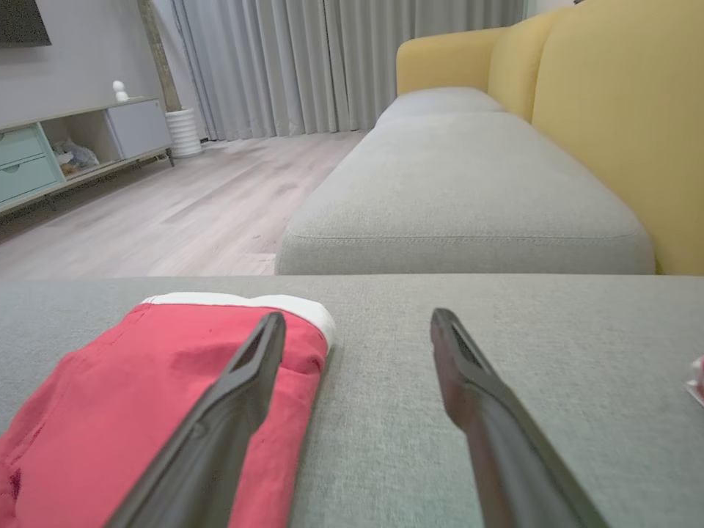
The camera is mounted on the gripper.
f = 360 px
- estimated 3D distance, pixel (463,457) to pixel (591,195): 530 mm
- sensor-to-pixel (97,266) distance: 1332 mm
- the garment at (133,410) camera depth: 168 mm
